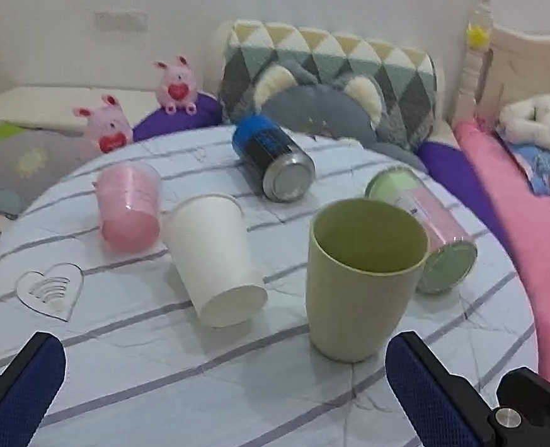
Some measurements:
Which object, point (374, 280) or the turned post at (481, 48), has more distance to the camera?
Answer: That would be the turned post at (481, 48).
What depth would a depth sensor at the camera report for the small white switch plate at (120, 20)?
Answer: I'd say 128.1 cm.
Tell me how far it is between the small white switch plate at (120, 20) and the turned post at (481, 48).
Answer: They're about 131.8 cm apart.
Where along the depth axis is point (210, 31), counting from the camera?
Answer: Roughly 126.2 cm from the viewpoint.
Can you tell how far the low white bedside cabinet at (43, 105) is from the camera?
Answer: Somewhere near 130.0 cm.
